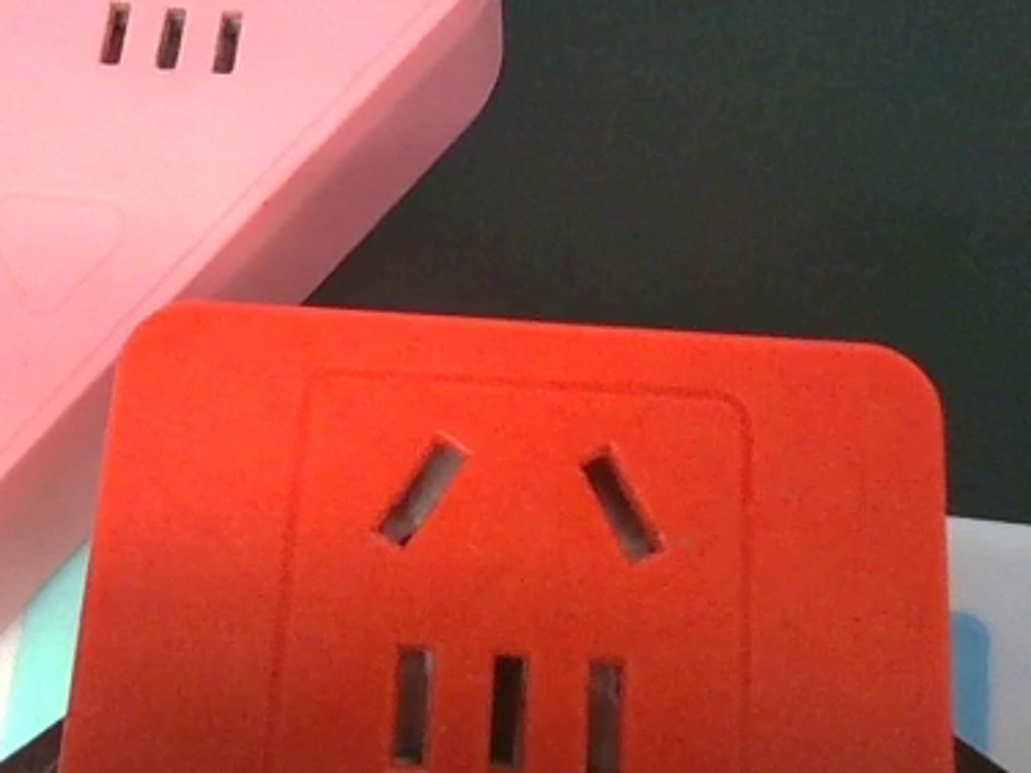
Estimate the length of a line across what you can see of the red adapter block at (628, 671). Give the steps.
Physical size ≈ 6.3 cm
Edge pixels: (78, 671), (947, 671)
Size in the image = 947 - 78 = 869 px
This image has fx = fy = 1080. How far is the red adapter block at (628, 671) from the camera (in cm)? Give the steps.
Distance from the camera = focal length × physical size / size in the image = 1080 × 6.3 / 869 = 7.8 cm
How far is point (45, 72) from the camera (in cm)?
11.6
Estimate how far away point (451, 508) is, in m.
0.079
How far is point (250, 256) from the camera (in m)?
0.117
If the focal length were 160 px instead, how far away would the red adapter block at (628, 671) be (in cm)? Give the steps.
Distance from the camera = focal length × physical size / size in the image = 160 × 6.3 / 869 = 1.2 cm
